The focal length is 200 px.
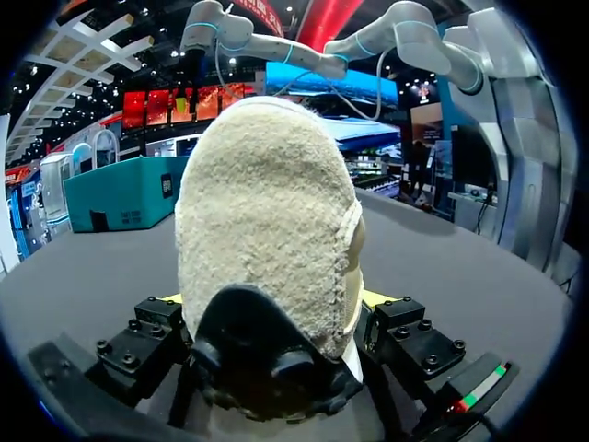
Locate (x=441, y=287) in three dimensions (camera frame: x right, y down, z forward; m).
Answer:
(0.145, 0.064, 0.135)

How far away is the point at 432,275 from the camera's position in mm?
155

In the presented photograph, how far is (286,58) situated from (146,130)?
552.3 centimetres

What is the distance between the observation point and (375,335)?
0.067 metres

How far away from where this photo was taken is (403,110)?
3096 mm

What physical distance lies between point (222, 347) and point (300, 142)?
0.210 feet

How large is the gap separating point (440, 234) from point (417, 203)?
3620mm

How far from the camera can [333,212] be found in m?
0.056

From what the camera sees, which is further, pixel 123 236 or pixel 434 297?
pixel 123 236

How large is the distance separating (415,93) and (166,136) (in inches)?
244.67

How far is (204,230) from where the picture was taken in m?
0.053

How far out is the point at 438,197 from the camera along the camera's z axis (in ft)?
6.899

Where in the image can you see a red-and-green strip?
[479,391]

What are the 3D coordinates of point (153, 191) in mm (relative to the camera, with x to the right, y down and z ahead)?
(-275, -58, 325)

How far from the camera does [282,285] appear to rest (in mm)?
50

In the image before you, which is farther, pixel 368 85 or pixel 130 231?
pixel 368 85

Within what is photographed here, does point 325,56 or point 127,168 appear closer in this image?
point 127,168

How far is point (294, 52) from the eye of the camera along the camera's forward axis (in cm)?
47.8
